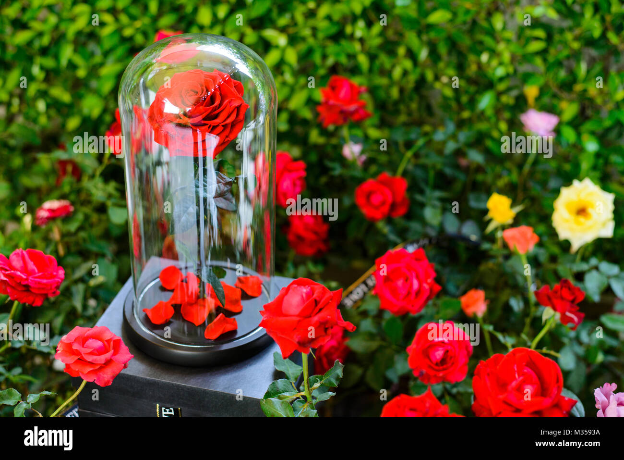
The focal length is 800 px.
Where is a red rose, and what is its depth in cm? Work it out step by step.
Location: (520, 385)
Endpoints: (472, 382), (576, 402)
Apparent span = √((576 − 472)² + (402 − 382)²) = 106 px
True span ≈ 8.6 cm
Depth = focal length × true span / apparent span = 800 × 8.6 / 106 = 64.9 cm
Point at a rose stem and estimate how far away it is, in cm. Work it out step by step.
Location: (530, 296)
Endpoints: (525, 254), (528, 332)
Apparent span = √((528 − 525)² + (332 − 254)²) = 78 px
True span ≈ 8.1 cm
Depth = focal length × true span / apparent span = 800 × 8.1 / 78 = 83.1 cm
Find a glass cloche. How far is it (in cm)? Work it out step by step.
Location: (199, 196)
Endpoints: (199, 33), (199, 364)
Apparent span = 364 − 33 = 331 px
True span ≈ 30.3 cm
Depth = focal length × true span / apparent span = 800 × 30.3 / 331 = 73.2 cm
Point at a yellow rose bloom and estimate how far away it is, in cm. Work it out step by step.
Location: (583, 213)
Endpoints: (571, 251), (593, 182)
Apparent span = √((593 − 571)² + (251 − 182)²) = 72 px
True span ≈ 7.9 cm
Depth = focal length × true span / apparent span = 800 × 7.9 / 72 = 87.8 cm
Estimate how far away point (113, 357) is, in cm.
65.3
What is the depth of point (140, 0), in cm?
103.3
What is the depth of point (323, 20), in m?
1.025
